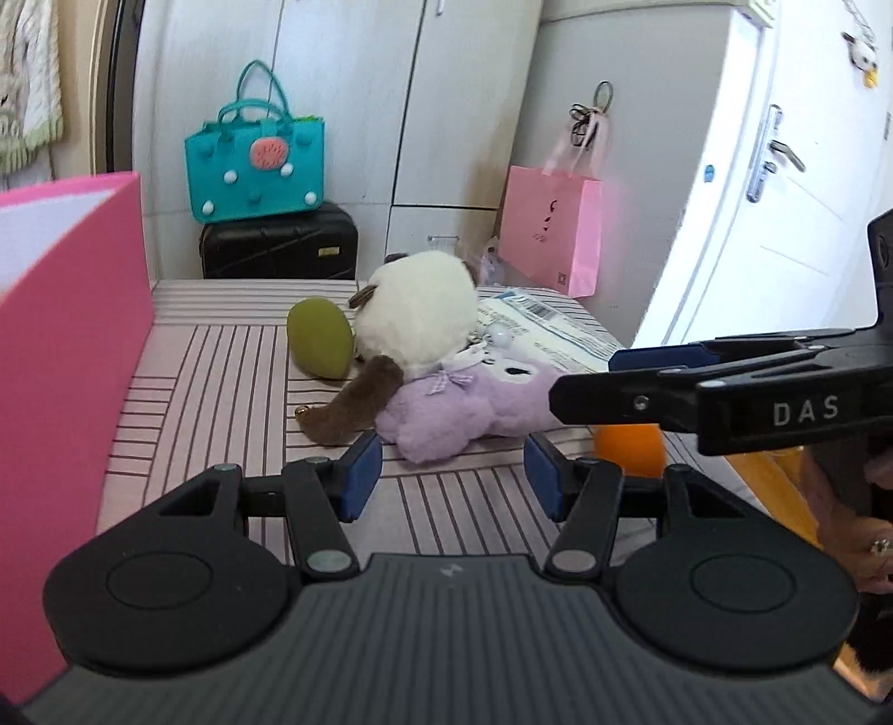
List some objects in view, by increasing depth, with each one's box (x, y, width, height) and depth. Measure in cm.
1. purple plush toy: [376, 350, 185, 114]; 19.4 cm
2. orange fruit: [593, 424, 74, 54]; 20.4 cm
3. white brown plush toy: [296, 251, 181, 195]; 22.6 cm
4. green fruit: [287, 298, 67, 82]; 23.5 cm
5. teal handbag: [185, 60, 139, 164]; 71.0 cm
6. black suitcase: [199, 202, 159, 77]; 85.2 cm
7. pink paper bag: [499, 112, 109, 186]; 90.8 cm

